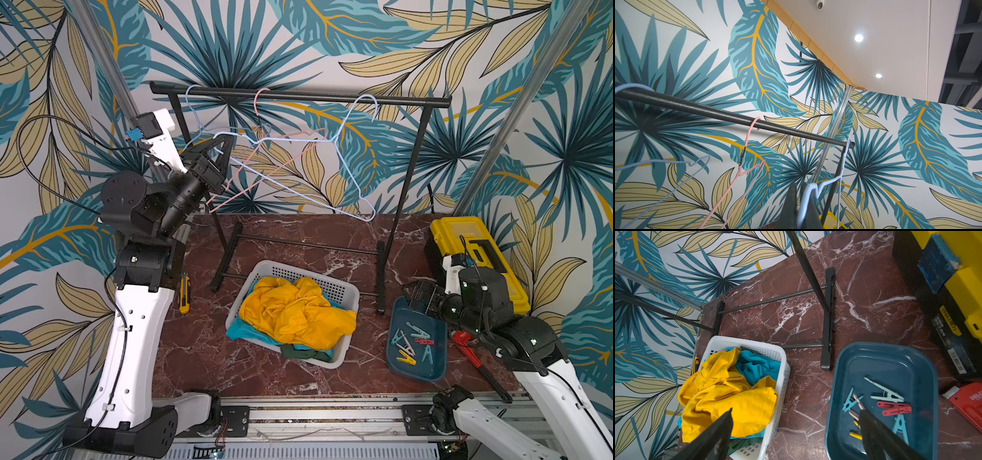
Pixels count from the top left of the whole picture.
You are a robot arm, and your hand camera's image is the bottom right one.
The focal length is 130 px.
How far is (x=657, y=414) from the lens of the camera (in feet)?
1.98

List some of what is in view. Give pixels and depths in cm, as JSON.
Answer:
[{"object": "white basket", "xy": [783, 370], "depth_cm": 30.7}, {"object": "dark blue tray", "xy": [839, 389], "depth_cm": 31.6}]

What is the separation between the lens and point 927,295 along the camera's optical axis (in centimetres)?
24.9

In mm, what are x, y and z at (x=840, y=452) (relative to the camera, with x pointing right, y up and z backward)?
(99, -224, -284)

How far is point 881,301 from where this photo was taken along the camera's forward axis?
345 millimetres

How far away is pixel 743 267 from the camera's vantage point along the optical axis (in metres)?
0.62

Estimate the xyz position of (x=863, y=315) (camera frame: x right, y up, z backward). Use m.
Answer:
(0.190, 0.074, -0.356)

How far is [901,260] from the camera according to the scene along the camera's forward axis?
1.024 ft

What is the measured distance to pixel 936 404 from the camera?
0.21 metres

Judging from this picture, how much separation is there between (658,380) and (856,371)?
88.1 centimetres

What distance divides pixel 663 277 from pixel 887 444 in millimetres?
976

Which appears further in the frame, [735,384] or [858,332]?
[858,332]

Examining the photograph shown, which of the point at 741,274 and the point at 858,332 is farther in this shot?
the point at 741,274

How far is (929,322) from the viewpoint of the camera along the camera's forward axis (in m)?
0.27

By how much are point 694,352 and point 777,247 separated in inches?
26.00

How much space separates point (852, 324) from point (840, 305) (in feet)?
0.23

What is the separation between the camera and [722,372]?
0.982 feet

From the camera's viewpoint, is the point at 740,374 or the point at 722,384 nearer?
the point at 722,384
